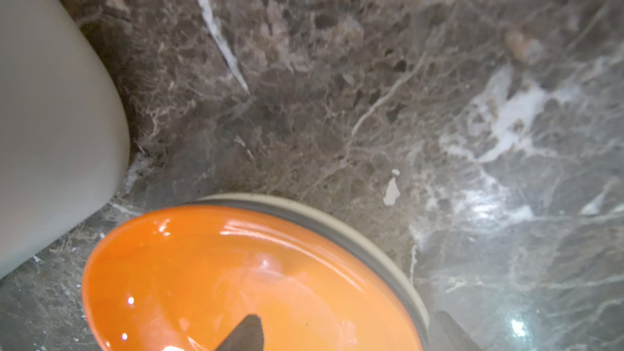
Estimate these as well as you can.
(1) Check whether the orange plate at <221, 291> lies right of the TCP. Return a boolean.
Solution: False
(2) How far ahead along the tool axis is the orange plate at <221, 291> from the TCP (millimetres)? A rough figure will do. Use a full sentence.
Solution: Depth-wise, along the approach, the orange plate at <221, 291> lies in front of the fingers by 25 millimetres.
